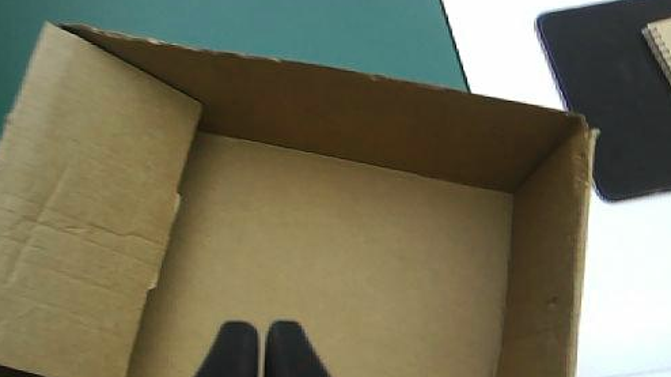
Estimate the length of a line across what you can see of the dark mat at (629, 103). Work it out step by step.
Actual size ≈ 14.4 cm
Edge pixels: (611, 2), (646, 196)
Size in pixels = √((646 − 611)² + (196 − 2)²) = 197 px
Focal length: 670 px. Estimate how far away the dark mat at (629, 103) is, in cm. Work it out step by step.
Depth = focal length × actual size ÷ size in pixels = 670 × 14.4 ÷ 197 = 49.0 cm
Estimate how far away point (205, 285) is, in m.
0.425
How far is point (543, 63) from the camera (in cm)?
47.5
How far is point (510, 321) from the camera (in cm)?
38.9
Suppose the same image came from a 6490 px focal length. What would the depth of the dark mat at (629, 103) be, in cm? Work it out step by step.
Depth = focal length × actual size ÷ size in pixels = 6490 × 14.4 ÷ 197 = 474.4 cm
